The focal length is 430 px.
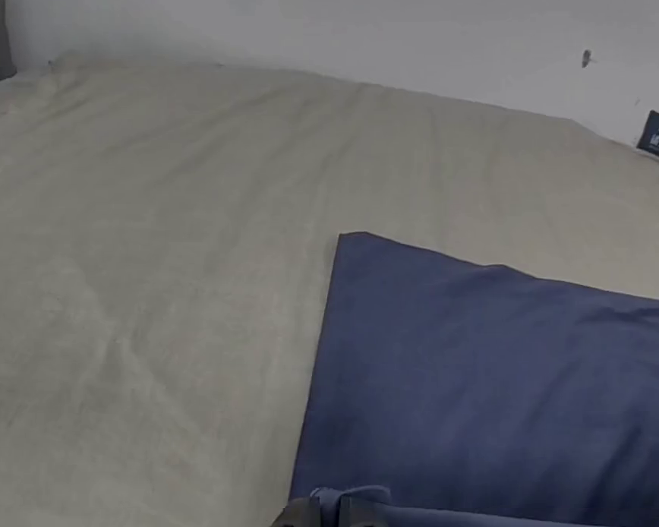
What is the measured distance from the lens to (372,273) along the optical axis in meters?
0.361

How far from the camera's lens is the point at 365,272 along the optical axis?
36.2 centimetres

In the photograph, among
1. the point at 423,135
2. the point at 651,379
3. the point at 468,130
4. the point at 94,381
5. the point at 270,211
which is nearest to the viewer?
the point at 94,381

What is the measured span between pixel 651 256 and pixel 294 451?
1.709 ft

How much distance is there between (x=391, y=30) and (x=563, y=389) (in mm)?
881

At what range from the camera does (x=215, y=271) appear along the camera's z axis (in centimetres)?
35.0

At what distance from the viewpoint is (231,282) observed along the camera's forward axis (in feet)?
1.123

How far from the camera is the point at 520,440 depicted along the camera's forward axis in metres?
0.253

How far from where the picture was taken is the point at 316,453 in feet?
0.766

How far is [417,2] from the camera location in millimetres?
855

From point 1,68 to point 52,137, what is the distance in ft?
2.777

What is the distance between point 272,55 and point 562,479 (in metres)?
1.030

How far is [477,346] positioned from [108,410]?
0.879ft

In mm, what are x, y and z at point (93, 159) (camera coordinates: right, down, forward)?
(-303, -142, 497)

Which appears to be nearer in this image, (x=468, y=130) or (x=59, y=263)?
(x=59, y=263)

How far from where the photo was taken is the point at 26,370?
0.252m

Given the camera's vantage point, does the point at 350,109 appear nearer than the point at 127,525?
No

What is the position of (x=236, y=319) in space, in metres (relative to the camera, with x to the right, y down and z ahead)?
(-0.069, 0.041, 0.312)

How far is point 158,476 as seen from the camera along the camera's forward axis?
0.699 feet

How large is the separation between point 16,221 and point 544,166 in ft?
2.412

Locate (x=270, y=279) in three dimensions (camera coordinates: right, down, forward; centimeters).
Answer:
(-4.8, 1.2, 34.9)

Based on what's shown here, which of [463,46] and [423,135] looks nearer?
[423,135]

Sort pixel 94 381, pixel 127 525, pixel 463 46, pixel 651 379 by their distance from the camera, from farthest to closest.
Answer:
pixel 463 46, pixel 651 379, pixel 94 381, pixel 127 525
